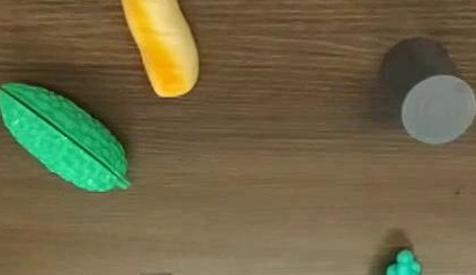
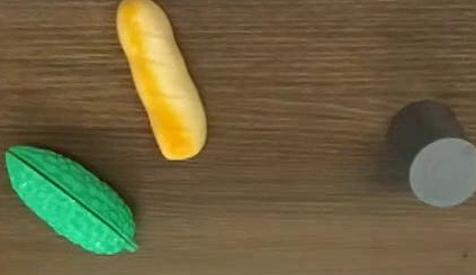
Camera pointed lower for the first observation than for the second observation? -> yes
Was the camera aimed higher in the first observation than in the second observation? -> no
